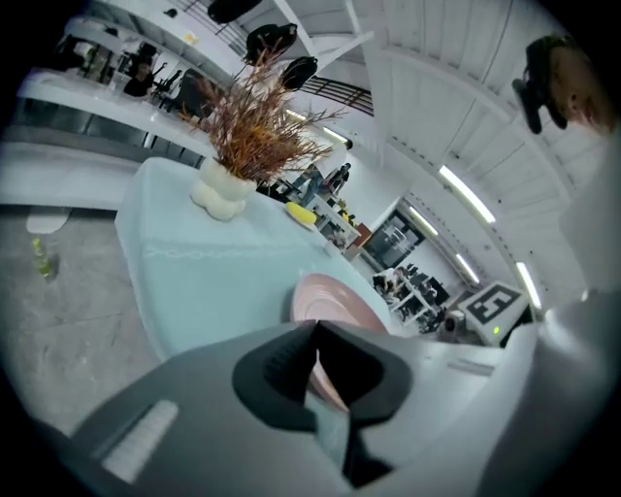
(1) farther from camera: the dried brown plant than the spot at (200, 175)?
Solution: no
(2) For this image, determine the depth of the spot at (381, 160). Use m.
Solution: 3.56m
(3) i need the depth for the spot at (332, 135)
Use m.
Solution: 3.93m
